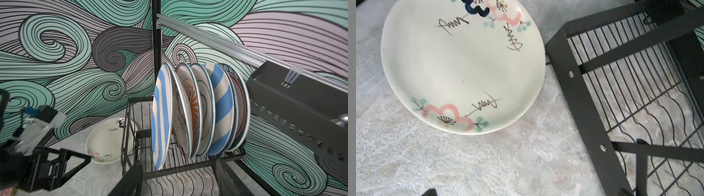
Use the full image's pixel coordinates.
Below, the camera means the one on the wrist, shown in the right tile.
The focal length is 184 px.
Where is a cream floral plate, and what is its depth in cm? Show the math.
Location: (463, 56)
Endpoints: (400, 100), (526, 9)
Size in the image = √((526 − 400)² + (100 − 9)²) = 155 px
True size ≈ 19.7 cm
Distance from the camera = focal length × true size / size in the image = 184 × 19.7 / 155 = 23.4 cm
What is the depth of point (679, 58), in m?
0.365
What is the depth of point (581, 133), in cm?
25.4
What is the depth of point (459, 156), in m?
0.223
